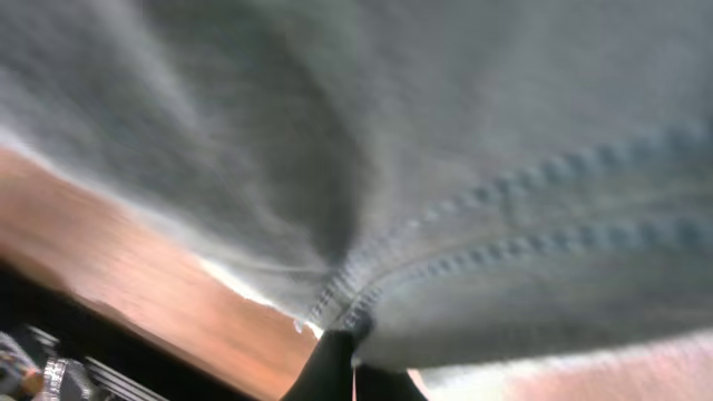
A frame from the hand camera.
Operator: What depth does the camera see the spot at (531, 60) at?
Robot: 65 mm.
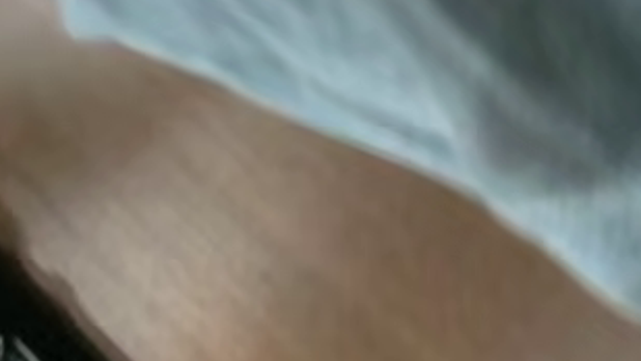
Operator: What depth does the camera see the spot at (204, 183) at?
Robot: 228 mm.
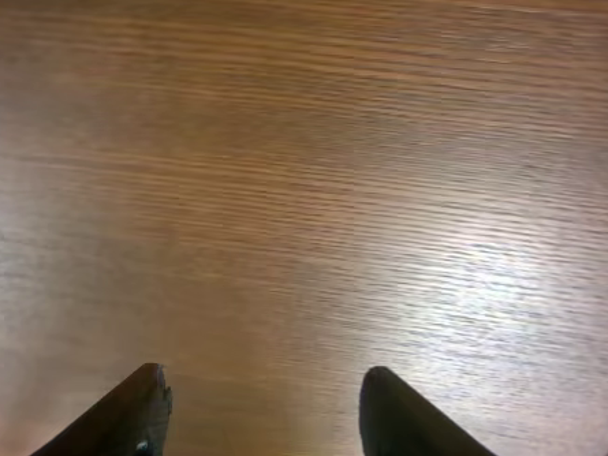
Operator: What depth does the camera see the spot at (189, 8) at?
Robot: 147 mm.
